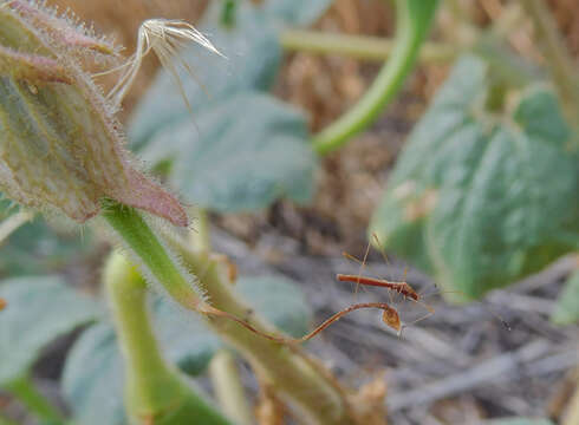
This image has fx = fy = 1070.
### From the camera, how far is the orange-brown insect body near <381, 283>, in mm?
99

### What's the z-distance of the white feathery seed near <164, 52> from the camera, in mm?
98

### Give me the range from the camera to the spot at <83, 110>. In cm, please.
8.8

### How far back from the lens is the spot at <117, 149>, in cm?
8.9

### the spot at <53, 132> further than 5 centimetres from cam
yes

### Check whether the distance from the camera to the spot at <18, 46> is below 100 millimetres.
yes

